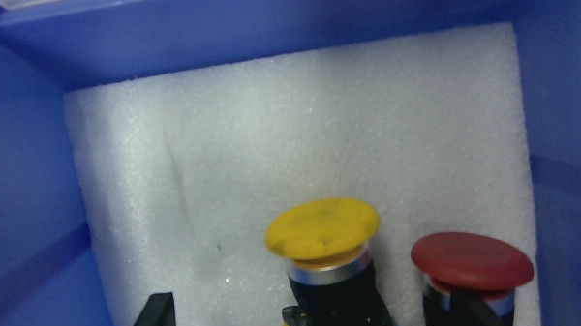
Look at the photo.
[request] From the wrist cam's point of view, where is the foam relative to the gripper's aim, horizontally and vertically? Reply in plain English.
[reply] 3.8 centimeters to the right and 6.2 centimeters up, then it's aligned.
[request] Quick one: lateral offset from the jaws to the blue plastic bin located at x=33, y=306? Reply in plain English.
[reply] Around 8.9 centimeters to the left.
[request] The gripper needs to line up with the yellow button; what side-to-side move does that take? Reply in plain English.
[reply] 0.4 centimeters to the right.
[request] If the end effector travels 0.8 centimeters straight along where it's pointed, does it stop short of the foam? Answer yes or no.
[reply] yes
